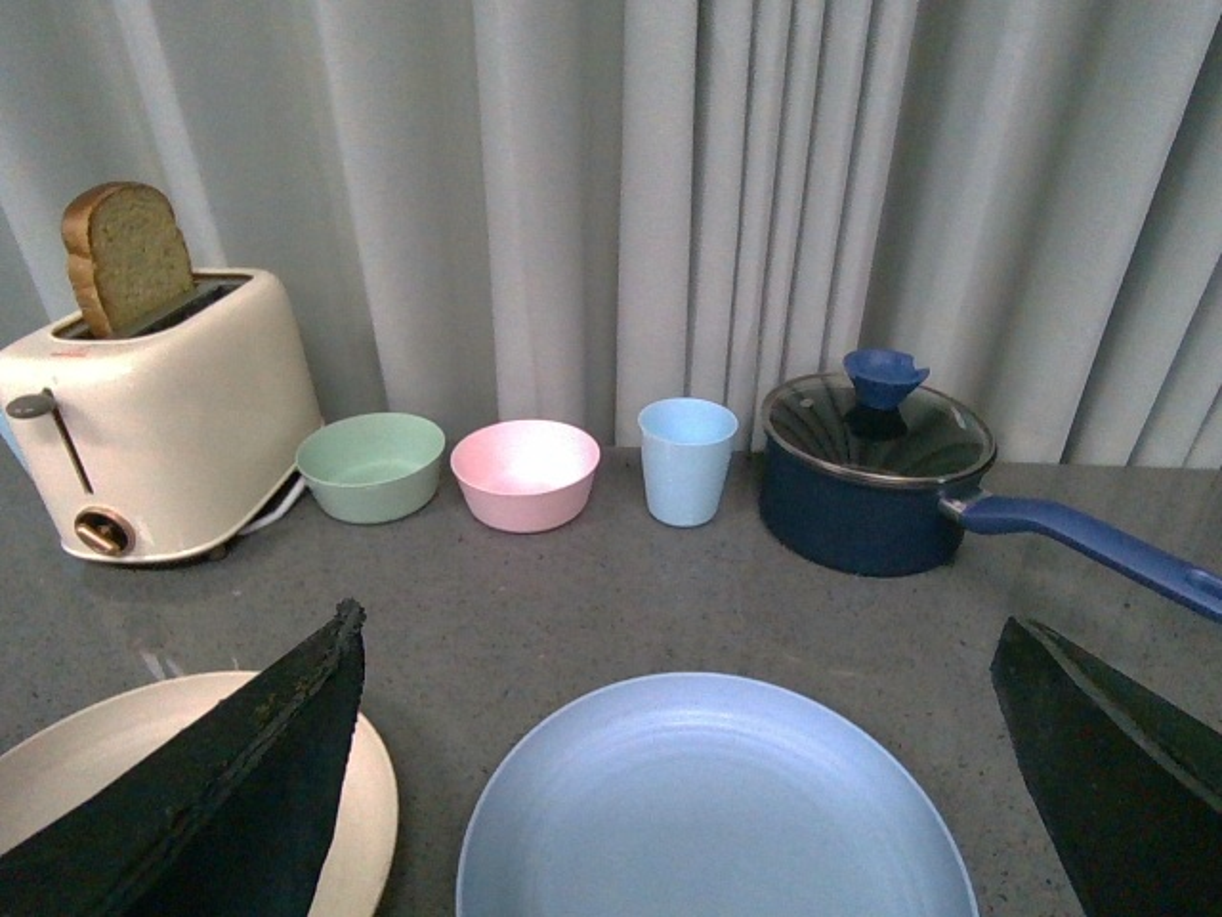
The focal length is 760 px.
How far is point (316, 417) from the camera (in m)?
0.673
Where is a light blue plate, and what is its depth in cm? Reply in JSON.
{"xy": [707, 805], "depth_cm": 37.9}
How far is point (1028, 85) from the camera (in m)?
0.522
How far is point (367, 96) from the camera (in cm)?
55.5
